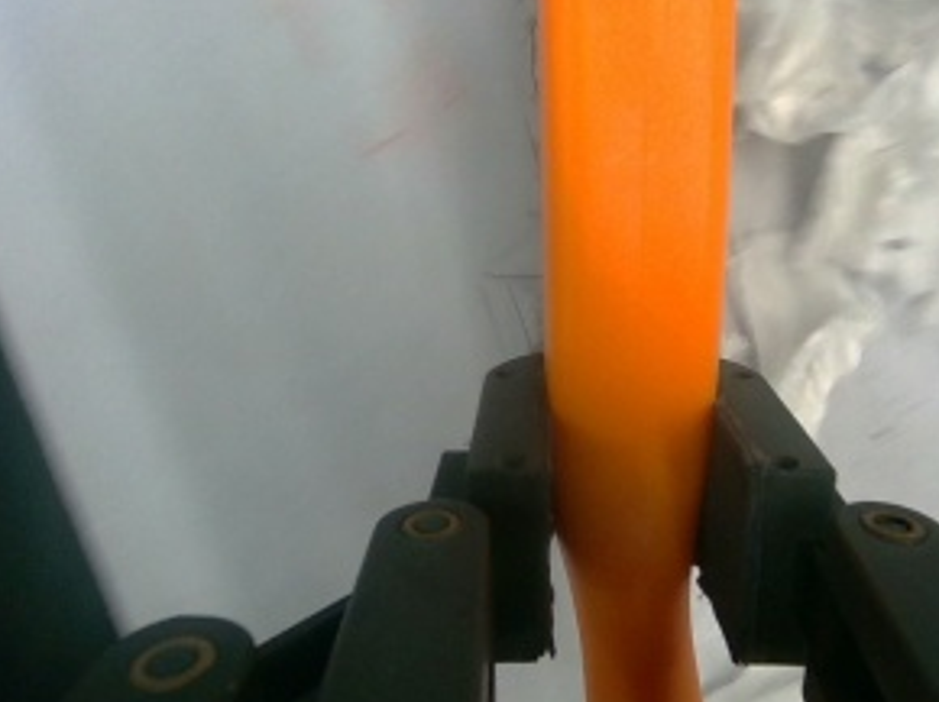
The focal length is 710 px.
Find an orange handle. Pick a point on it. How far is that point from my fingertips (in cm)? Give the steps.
Where the fingertips would meet: at (611, 415), depth ≈ 11.2 cm
Orange handle: at (636, 46), depth ≈ 7.6 cm
Forward = object depth - fingertip depth = 7.6 - 11.2 = -3.6 cm
Right of the fingertips ≈ 0.0 cm
Down from the fingertips ≈ -4.2 cm
Total distance = √(forward² + right² + down²) = √((-3.6)² + 0.0² + (-4.2)²) = 5.5 cm
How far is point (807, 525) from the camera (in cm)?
7.5
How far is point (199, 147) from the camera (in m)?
0.153
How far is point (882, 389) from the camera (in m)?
0.158
